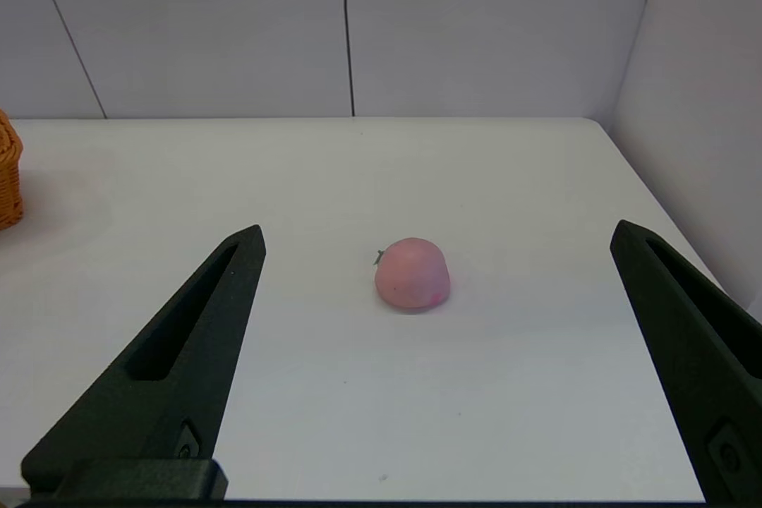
- breadth of the peach at <412, 273>: 5.8 cm
- camera-to-peach at <412, 273> distance: 34.5 cm
